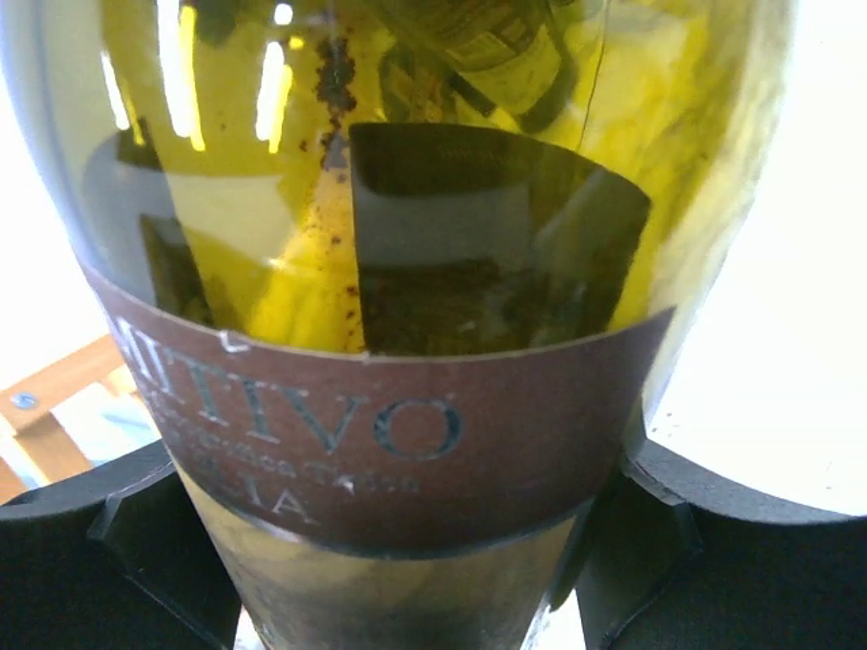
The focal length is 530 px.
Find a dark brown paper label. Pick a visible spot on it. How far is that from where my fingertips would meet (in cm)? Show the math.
Where the fingertips would meet: at (413, 399), depth ≈ 14.9 cm
Dark brown paper label: at (366, 454), depth ≈ 5.4 cm
Ahead = object depth - fingertip depth = 5.4 - 14.9 = -9.5 cm
Right of the fingertips ≈ -0.1 cm
Down from the fingertips ≈ -0.6 cm
Distance = sqrt(ahead^2 + right^2 + down^2) = sqrt((-9.5)^2 + (-0.1)^2 + (-0.6)^2) = 9.5 cm
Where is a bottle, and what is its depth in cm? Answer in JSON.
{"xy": [396, 312], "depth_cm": 4.9}
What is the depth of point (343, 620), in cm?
7.2
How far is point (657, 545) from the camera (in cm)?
7.2
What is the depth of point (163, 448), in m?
0.098
